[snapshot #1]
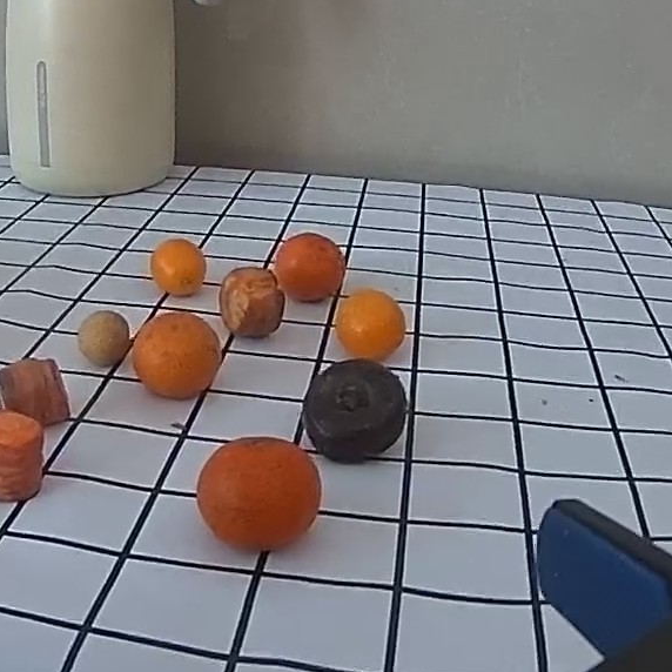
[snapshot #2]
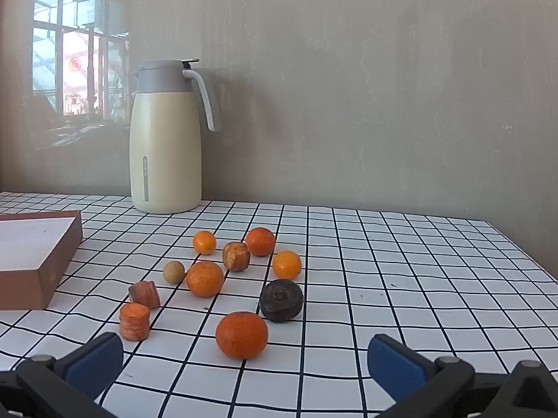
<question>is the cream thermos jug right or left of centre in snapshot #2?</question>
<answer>left</answer>
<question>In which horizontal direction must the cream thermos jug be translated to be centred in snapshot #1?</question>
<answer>right</answer>
